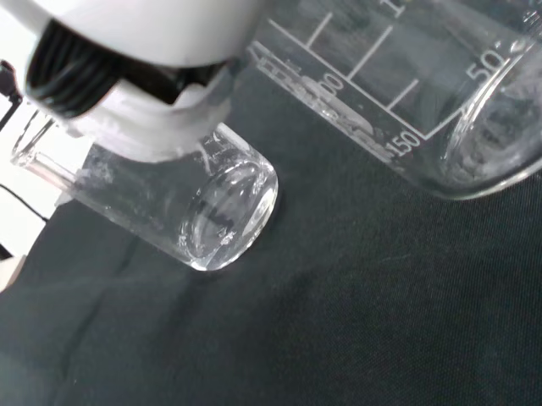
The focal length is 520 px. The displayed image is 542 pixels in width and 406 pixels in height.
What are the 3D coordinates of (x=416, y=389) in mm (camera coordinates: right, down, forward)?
(38, 49, 137)

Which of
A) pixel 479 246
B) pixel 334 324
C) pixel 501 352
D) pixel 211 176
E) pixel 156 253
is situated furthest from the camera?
pixel 156 253

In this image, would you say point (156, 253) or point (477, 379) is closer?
point (477, 379)

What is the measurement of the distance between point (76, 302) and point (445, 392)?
27.2 cm

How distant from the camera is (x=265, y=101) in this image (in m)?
0.308

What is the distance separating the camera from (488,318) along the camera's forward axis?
0.134 metres

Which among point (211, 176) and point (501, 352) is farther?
point (211, 176)

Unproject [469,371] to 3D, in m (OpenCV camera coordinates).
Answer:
(0.049, 0.042, 0.130)

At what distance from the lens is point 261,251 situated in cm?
22.4

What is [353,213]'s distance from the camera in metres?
0.195

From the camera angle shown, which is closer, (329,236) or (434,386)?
(434,386)

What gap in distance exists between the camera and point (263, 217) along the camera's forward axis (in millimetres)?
233

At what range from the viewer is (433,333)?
0.469ft

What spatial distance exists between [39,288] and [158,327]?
209 millimetres

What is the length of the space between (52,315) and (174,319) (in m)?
0.157

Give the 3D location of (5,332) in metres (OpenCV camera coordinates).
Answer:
(-0.209, 0.101, 0.408)

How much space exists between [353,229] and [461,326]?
6.0cm

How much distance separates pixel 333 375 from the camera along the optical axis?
0.522 ft

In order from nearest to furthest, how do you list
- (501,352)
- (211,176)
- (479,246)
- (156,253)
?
(501,352) → (479,246) → (211,176) → (156,253)

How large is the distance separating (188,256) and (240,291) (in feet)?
0.113

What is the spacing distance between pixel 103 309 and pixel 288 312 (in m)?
0.158

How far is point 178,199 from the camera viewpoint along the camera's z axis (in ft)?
0.716

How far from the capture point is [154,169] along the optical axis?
209mm
